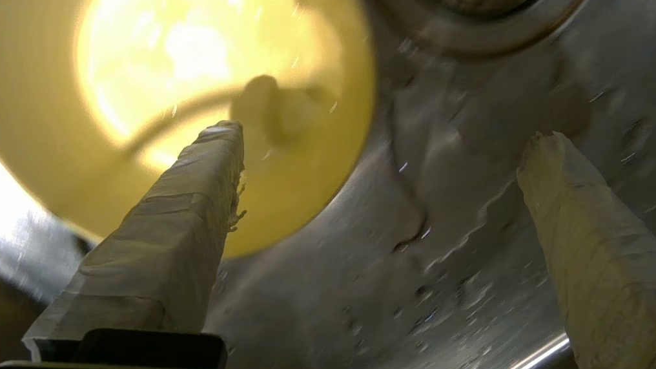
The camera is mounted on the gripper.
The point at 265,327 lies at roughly 9.4 inches from the camera.
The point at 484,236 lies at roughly 9.1 inches from the camera.
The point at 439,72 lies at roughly 7.6 inches from the camera.
